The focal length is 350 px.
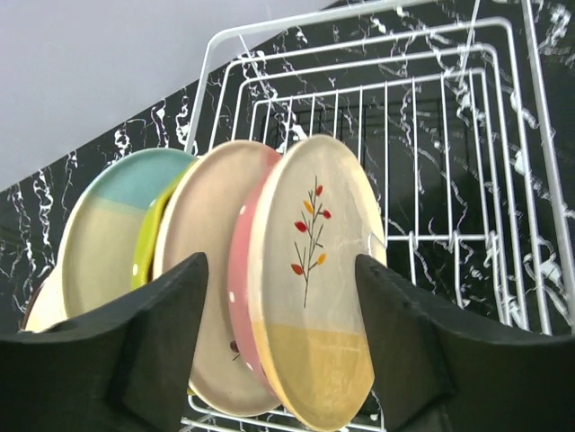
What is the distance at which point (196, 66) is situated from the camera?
20.68 inches

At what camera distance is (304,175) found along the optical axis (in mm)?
237

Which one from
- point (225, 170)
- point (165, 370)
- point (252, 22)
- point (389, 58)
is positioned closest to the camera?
point (165, 370)

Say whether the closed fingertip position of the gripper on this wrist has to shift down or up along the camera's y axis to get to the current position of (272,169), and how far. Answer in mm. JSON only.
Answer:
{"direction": "up", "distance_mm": 51}

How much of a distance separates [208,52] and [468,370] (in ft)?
1.326

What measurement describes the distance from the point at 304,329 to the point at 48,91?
1.616ft

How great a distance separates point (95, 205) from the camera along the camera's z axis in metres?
0.248

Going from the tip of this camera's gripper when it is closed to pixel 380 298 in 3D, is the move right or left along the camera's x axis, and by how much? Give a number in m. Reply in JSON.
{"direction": "right", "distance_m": 0.032}

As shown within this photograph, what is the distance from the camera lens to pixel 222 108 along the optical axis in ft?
1.662

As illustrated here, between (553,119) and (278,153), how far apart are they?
29.5cm

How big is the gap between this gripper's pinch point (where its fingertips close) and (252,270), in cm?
4.3

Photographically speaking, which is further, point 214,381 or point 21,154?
point 21,154

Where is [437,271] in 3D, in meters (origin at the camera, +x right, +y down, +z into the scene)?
(0.148, 0.052, 0.346)

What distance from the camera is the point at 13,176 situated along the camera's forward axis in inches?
22.80

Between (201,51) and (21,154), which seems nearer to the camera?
(201,51)

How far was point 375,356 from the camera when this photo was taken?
0.397 ft

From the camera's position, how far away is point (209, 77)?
1.760ft

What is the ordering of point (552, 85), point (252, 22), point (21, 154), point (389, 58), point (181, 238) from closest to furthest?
1. point (181, 238)
2. point (552, 85)
3. point (389, 58)
4. point (252, 22)
5. point (21, 154)

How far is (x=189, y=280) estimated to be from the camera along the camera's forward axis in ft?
0.384

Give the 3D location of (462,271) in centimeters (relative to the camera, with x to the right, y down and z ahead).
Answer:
(16.9, 5.1, 33.9)

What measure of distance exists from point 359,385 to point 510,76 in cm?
37.0

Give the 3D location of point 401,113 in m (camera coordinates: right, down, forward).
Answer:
(0.134, -0.126, 0.417)

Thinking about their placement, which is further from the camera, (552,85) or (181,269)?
(552,85)

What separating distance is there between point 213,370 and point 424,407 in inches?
6.94

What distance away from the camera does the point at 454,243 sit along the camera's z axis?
0.350m

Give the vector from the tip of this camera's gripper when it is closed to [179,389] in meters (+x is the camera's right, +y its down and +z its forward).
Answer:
(-0.032, 0.033, -0.042)

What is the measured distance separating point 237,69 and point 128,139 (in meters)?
0.201
